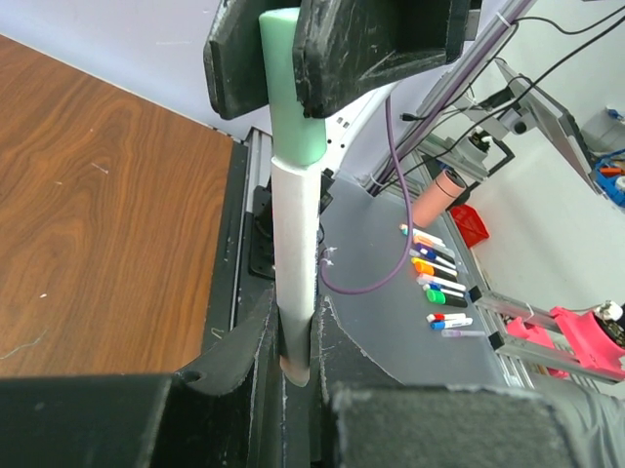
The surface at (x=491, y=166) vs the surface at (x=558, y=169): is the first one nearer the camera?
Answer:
Yes.
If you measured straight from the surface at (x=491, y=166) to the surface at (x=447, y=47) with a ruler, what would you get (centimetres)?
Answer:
197.8 centimetres.
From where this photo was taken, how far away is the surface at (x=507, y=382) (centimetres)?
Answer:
67.8 centimetres.
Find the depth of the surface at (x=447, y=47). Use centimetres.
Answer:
12.2 centimetres.
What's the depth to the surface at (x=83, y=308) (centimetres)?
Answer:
38.1 centimetres.
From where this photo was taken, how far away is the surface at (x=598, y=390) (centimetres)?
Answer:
94.0 centimetres.
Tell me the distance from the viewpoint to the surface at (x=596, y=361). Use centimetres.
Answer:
82.5 centimetres.
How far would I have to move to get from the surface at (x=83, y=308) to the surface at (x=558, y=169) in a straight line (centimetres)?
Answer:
289.5 centimetres.
